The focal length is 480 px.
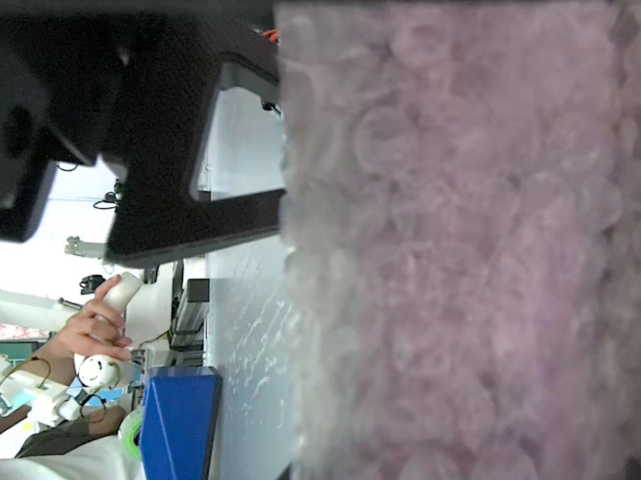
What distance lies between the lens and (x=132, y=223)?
0.129 meters

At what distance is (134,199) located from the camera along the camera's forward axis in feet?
0.427

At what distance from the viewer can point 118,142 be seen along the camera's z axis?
136 millimetres

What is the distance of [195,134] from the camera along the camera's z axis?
13.4 cm

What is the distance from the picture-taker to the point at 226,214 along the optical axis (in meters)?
0.131

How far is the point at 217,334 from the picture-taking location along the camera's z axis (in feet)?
2.068

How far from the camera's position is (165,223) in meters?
0.130

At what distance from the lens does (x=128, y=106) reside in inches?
5.35
